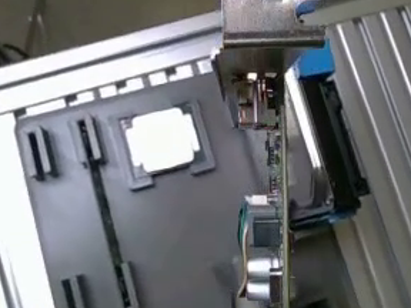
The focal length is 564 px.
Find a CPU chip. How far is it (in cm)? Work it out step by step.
Location: (163, 140)
Opposite edges: (128, 150), (195, 130)
Size in pixels = sqrt((195 - 128)**2 + (150 - 130)**2) = 70 px
True size ~ 5.1 cm
Distance = focal length * true size / size in pixels = 564 * 5.1 / 70 = 41.1 cm
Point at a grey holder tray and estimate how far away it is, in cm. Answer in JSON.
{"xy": [175, 280], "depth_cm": 41.2}
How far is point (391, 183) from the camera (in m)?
0.445
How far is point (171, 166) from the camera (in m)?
0.410
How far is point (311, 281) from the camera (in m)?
0.421
